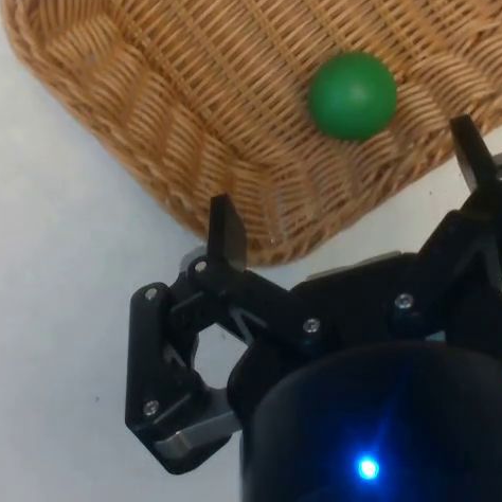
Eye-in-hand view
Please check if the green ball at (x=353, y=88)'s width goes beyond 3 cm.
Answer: yep
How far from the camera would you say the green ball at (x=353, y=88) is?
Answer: 12.3 in
